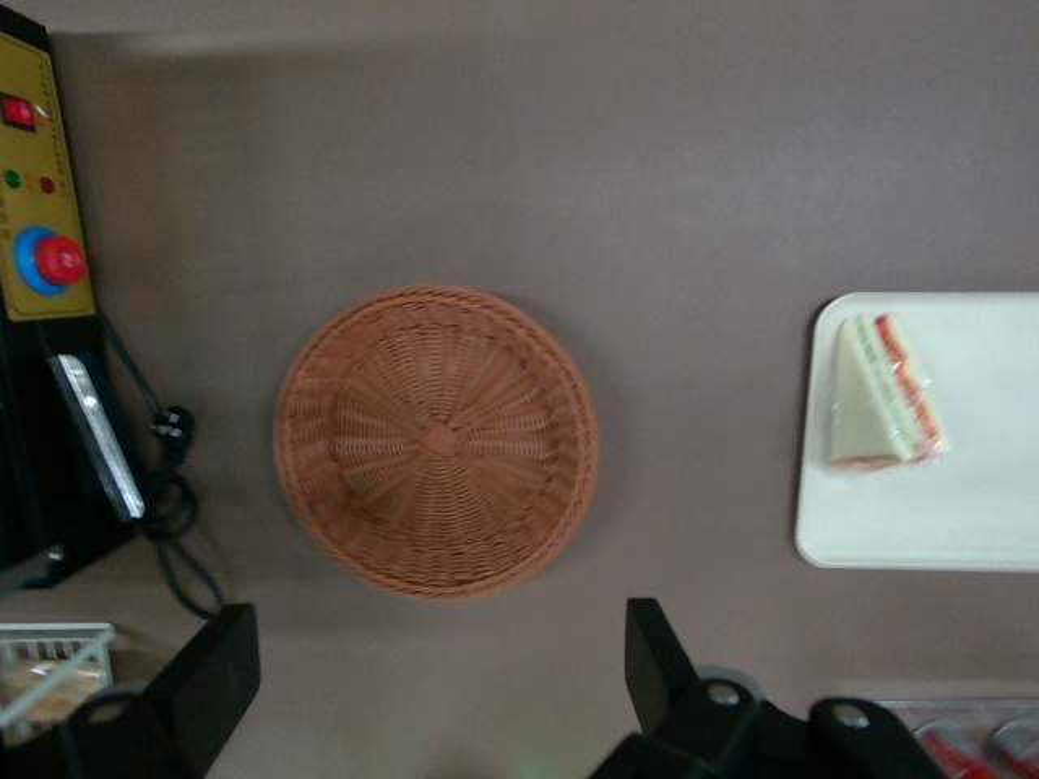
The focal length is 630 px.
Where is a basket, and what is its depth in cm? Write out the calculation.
Position in the image: (439, 434)
Endpoints: (324, 328), (552, 557)
Size in pixels = sqrt((552 - 324)^2 + (557 - 328)^2) = 323 px
True size: about 29.5 cm
Distance from the camera = focal length * true size / size in pixels = 630 * 29.5 / 323 = 57.5 cm
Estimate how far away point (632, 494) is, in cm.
62.6
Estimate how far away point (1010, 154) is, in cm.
55.5
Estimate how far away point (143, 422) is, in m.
0.64
